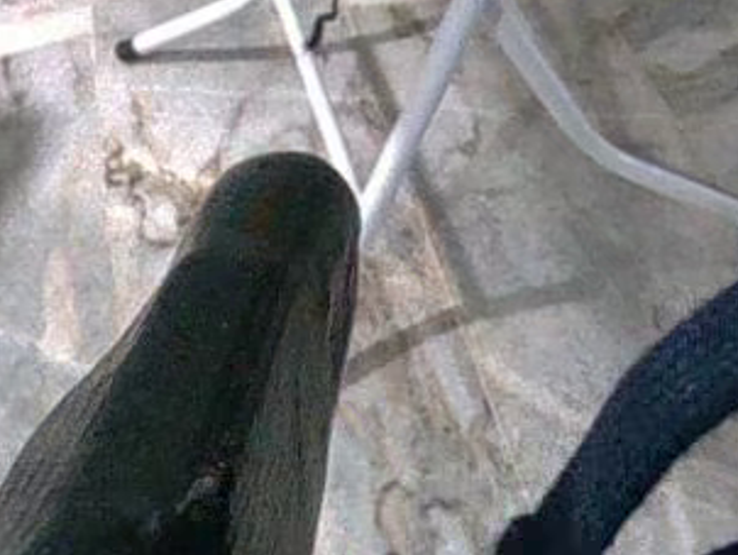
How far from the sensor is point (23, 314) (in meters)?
0.996

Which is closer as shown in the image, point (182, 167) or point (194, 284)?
point (194, 284)

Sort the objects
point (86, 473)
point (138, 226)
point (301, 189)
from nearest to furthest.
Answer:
point (86, 473), point (301, 189), point (138, 226)

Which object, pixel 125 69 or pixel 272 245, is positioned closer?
pixel 272 245

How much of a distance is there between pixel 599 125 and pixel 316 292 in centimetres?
100.2

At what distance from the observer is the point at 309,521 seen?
0.099 meters

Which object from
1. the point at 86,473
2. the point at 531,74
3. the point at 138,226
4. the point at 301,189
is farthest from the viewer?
the point at 138,226

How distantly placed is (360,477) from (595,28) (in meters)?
0.607

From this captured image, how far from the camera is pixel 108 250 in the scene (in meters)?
1.028

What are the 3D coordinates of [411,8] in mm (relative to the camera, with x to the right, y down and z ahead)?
(53, -333, 1201)

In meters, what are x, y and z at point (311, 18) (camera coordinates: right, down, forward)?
(-0.068, -0.313, 1.184)

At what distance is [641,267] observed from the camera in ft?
3.059

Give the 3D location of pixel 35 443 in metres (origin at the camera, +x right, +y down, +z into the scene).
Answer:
(-0.022, 0.011, 0.072)

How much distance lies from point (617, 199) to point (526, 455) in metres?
0.295

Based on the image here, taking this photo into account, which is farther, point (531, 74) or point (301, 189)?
point (531, 74)

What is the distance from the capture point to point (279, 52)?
1.173 m

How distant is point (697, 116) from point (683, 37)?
12.9 cm

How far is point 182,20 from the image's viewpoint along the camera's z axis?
113.7cm

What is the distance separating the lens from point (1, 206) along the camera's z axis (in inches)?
42.46

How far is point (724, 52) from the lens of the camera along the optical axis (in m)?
1.086

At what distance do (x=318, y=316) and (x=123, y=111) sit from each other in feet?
3.625

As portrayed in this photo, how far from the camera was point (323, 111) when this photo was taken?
36.08 inches

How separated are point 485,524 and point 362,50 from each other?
23.40 inches
